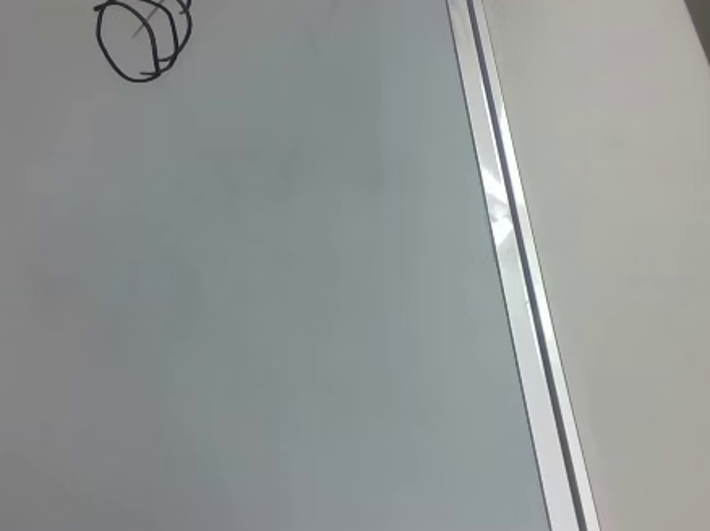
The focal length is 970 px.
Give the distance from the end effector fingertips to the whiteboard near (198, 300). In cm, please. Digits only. 29.1
